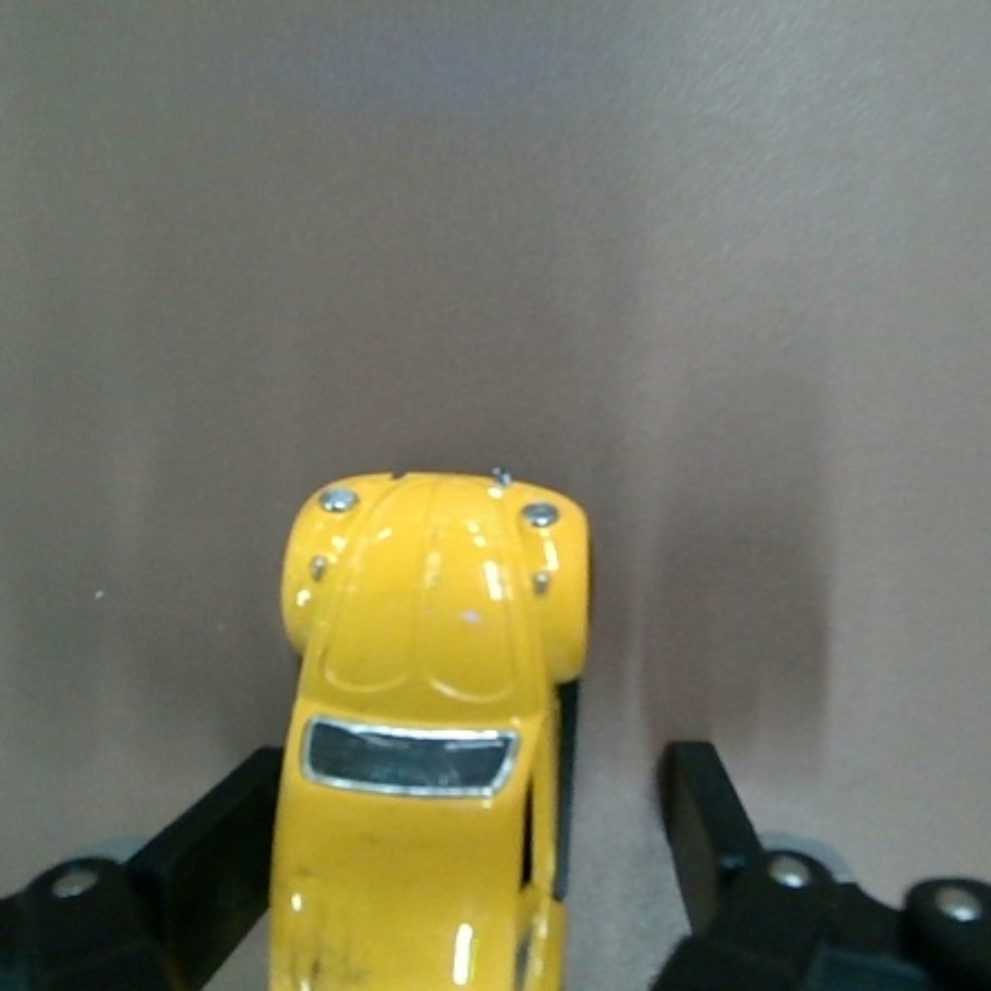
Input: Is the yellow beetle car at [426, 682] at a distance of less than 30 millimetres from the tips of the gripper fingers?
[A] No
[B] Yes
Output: A
